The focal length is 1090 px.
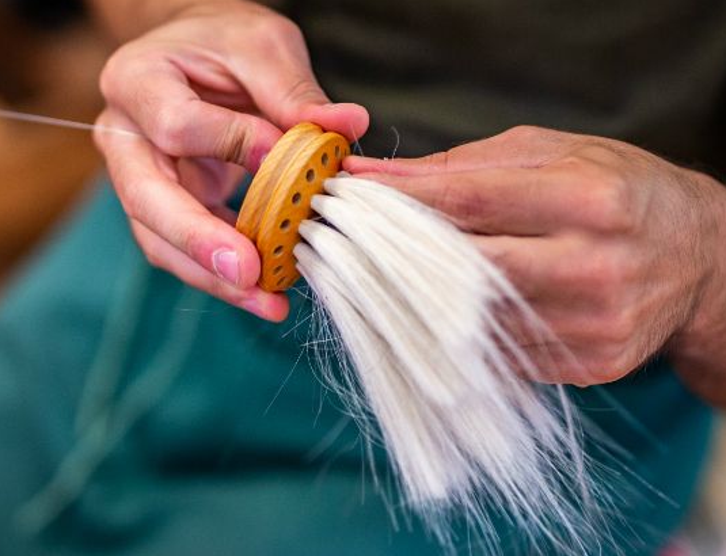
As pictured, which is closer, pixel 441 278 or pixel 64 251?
pixel 441 278

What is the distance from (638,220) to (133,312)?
1.39 ft

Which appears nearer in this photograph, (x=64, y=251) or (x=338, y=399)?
(x=338, y=399)

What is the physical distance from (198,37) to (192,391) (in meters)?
0.26

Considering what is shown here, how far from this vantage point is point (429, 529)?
0.54 metres

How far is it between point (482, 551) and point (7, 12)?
4.33 ft

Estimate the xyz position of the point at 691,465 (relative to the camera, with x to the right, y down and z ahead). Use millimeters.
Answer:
(201, 115, 683)

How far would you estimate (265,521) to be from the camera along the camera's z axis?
0.64m

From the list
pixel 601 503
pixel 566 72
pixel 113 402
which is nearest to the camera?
pixel 601 503

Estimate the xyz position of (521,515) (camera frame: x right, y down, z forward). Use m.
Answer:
(0.07, 0.10, 0.46)

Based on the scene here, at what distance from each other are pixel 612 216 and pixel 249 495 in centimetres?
35

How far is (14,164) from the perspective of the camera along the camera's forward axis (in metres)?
1.37

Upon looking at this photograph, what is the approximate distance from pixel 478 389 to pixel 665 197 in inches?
3.8

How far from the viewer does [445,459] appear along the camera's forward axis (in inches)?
17.2

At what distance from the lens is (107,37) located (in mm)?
784

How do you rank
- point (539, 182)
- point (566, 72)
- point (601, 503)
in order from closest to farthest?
1. point (539, 182)
2. point (601, 503)
3. point (566, 72)

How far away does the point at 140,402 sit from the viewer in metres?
0.71

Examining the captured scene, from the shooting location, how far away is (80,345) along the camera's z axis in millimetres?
767

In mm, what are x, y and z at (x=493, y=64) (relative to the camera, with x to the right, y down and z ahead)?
(68, -112, 578)

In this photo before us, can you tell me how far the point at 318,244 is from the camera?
42cm

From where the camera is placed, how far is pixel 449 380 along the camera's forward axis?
404 millimetres

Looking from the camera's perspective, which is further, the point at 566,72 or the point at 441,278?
the point at 566,72

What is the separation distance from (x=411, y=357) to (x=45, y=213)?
1229 mm
